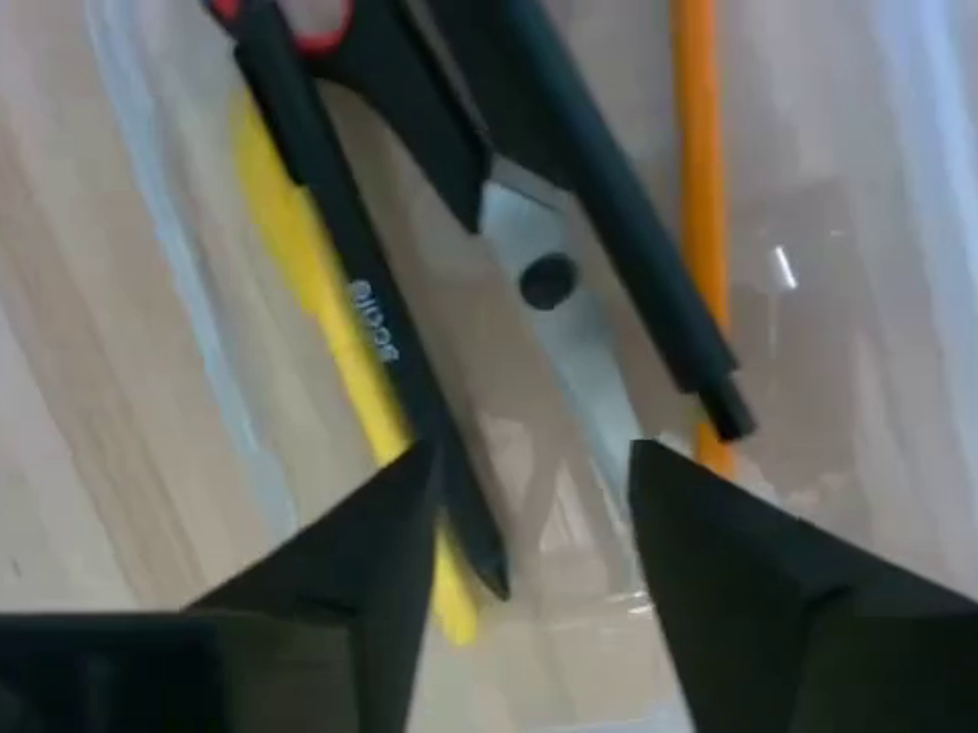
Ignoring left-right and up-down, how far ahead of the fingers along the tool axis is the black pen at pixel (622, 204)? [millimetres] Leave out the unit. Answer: 22
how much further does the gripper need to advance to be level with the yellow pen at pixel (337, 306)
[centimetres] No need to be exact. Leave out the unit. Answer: 4
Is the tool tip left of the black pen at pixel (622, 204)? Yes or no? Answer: Yes
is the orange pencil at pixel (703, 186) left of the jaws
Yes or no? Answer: No
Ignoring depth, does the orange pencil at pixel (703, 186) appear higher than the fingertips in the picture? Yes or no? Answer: Yes
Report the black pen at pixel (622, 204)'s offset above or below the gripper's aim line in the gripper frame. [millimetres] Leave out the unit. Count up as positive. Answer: 42
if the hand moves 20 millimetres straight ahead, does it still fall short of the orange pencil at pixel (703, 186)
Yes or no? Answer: Yes
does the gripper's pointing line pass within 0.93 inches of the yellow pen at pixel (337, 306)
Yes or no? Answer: No
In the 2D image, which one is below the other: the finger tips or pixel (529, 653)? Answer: Pixel (529, 653)
